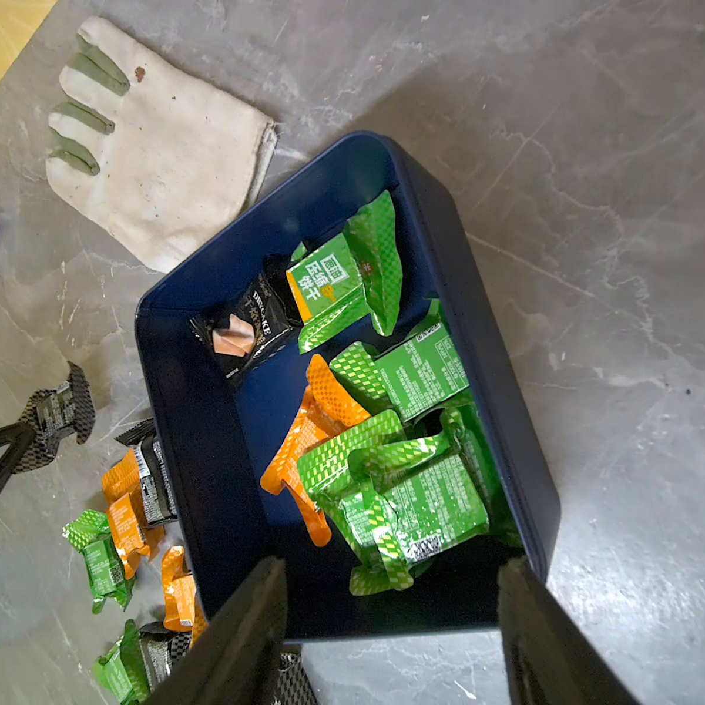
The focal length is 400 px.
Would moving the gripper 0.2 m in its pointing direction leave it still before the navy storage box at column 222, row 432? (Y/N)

N

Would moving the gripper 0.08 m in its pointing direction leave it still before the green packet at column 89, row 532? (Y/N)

Y

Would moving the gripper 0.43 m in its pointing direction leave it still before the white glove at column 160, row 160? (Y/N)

N

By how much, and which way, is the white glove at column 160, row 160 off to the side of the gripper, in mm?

Close to 172 mm to the left.

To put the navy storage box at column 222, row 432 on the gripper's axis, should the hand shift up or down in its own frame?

Move down.

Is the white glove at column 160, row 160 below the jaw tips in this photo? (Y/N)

N.

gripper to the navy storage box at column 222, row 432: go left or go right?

Easy: left.

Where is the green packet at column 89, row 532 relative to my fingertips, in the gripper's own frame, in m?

Move the gripper 0.261 m to the left, 0.202 m down and 0.184 m forward.

